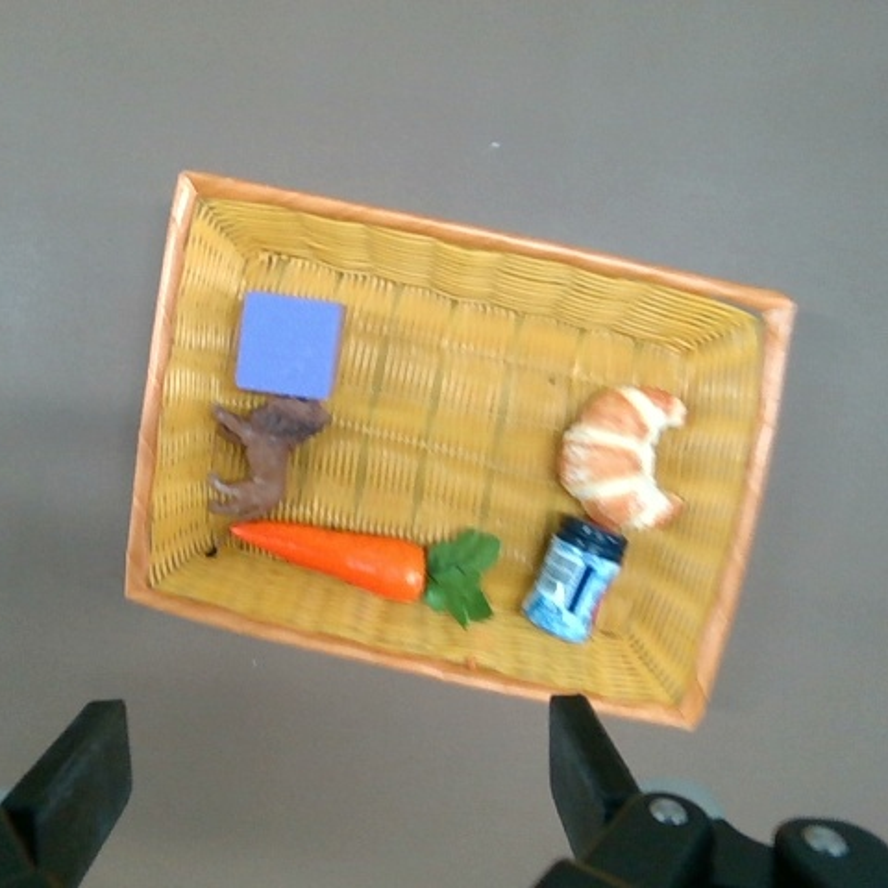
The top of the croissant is 5.0 cm above the table.
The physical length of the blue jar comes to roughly 7.8 cm.
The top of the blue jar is 4.8 cm above the table.
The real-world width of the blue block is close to 6.1 cm.
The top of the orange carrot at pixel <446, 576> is 3.3 cm above the table.
